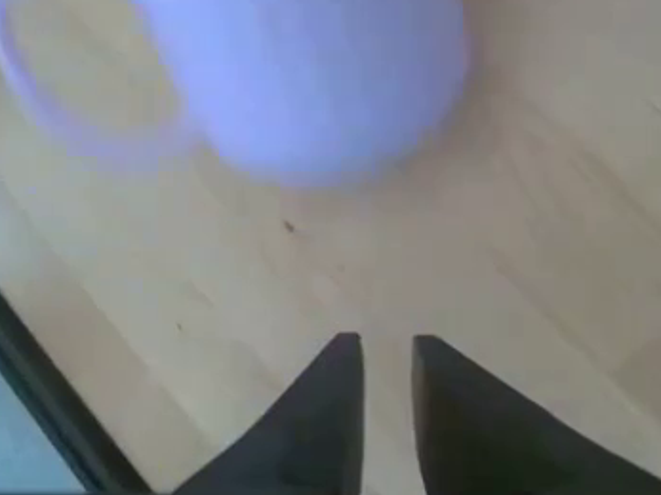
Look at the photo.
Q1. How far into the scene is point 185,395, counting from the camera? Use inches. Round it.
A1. Around 11 inches.

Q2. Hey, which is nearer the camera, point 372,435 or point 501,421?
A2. It's point 501,421.

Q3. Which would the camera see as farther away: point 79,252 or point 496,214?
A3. Point 79,252, by depth.

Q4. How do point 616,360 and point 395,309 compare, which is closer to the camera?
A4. Point 616,360 is closest.

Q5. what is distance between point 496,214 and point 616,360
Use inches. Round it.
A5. About 2 inches, straight-line.

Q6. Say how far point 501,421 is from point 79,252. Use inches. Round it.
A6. Somewhere around 10 inches.

